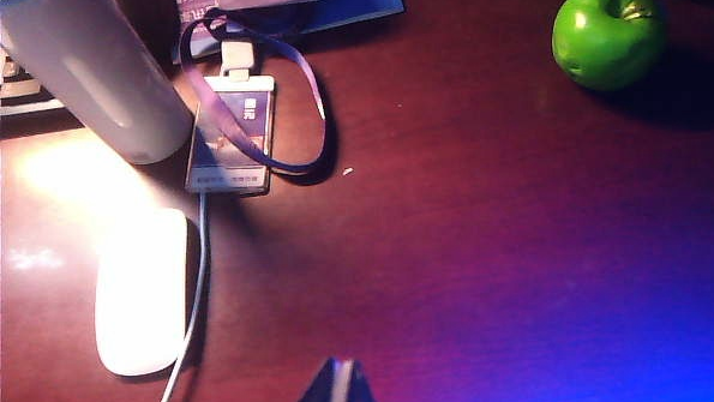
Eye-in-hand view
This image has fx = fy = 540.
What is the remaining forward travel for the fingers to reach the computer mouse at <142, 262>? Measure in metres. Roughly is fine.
0.23 m

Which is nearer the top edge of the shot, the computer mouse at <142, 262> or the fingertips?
The computer mouse at <142, 262>

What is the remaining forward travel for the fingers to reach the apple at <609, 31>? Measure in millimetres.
314 mm

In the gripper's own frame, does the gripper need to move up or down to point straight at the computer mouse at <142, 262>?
Down

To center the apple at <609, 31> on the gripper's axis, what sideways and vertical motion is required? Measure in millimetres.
157 mm to the right, 34 mm down

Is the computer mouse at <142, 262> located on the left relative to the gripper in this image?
Yes

